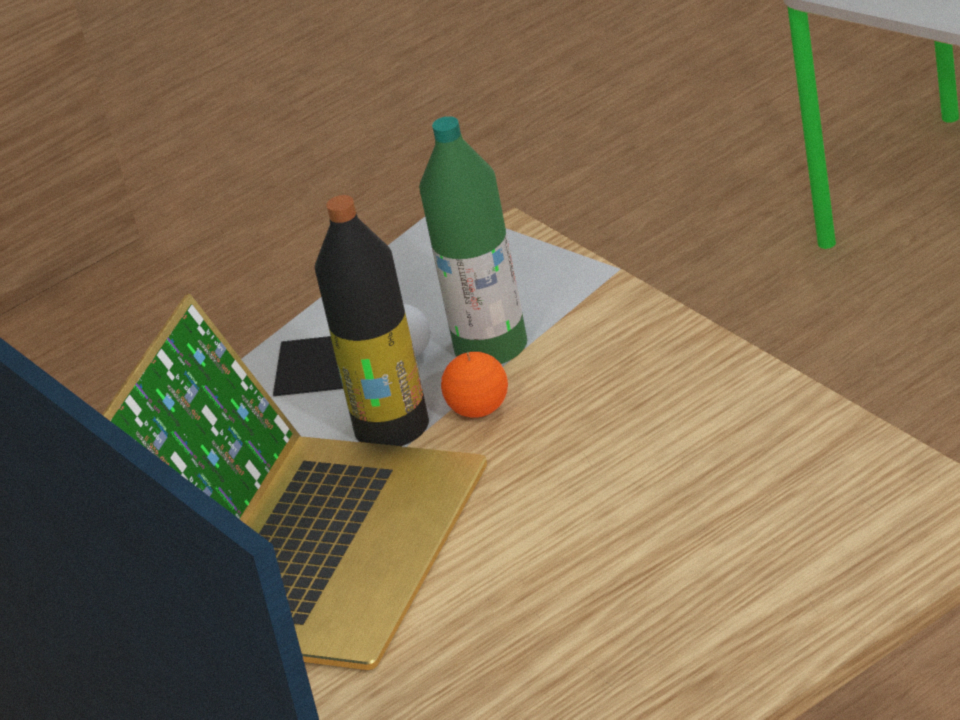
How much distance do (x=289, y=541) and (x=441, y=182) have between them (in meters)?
0.441

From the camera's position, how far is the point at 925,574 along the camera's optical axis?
3.361m

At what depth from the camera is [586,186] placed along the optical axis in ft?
17.186

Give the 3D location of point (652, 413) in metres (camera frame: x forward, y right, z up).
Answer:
(3.657, 0.195, -0.060)

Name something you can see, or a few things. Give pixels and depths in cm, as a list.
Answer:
- bottle (471, 248): 368.2 cm

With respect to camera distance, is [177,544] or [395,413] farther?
[395,413]

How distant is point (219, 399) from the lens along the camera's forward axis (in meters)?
3.625

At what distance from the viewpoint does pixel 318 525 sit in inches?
140.71

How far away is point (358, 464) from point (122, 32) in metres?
2.416

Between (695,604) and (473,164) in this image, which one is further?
(473,164)

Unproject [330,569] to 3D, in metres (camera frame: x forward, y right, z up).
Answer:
(3.509, -0.162, -0.227)

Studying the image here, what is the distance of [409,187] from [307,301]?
0.328 meters

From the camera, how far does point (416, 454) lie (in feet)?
11.972

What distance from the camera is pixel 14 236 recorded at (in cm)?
517.3

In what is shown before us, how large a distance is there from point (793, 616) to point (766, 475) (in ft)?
0.777

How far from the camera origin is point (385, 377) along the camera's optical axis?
11.901 feet

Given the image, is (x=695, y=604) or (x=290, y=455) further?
(x=290, y=455)

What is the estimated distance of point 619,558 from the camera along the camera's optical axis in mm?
3463
